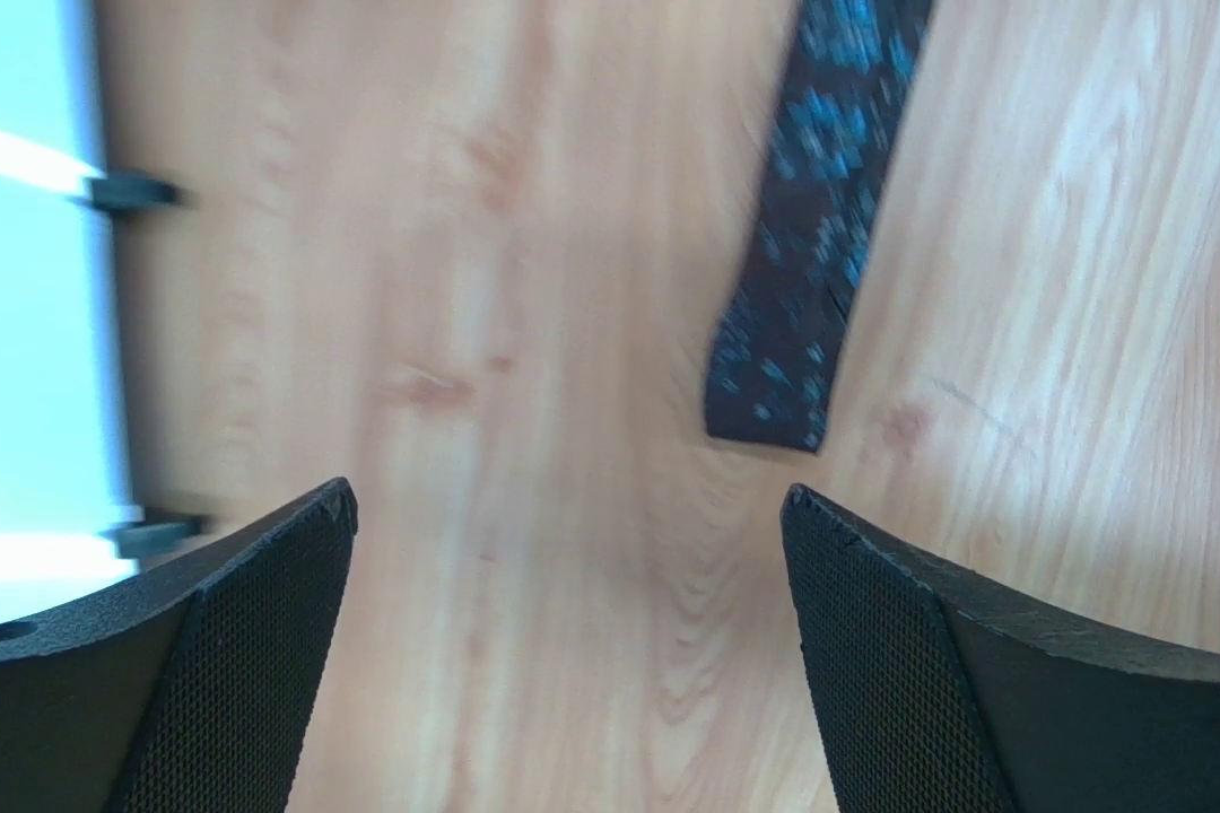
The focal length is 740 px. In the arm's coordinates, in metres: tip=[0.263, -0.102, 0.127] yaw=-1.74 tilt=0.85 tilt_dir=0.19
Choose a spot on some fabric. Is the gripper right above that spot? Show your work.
Fabric: pixel (860, 35)
Where the gripper would land: (694, 440)
Gap right in the image ≈ 0.049 m
Gap up in the image ≈ 0.126 m
Image right, in the arm's axes = (cos(yaw), sin(yaw)) = (cos(-1.74), sin(-1.74)) = (-0.168, -0.986)
Image up, in the arm's axes = (-sin(yaw), cos(yaw)) = (0.986, -0.168)
Move = gap right × image right + gap up × image up = 0.049 × (-0.168, -0.986) + 0.126 × (0.986, -0.168) = (0.116, -0.069) m
Target = tip + move = (0.263, -0.102) + (0.116, -0.069) = (0.379, -0.171) m
Length of the move = √(0.116² + (-0.069)²) = 0.135 m
Lined up (within 0.02 m)? 0.135 ≥ 0.02, so no
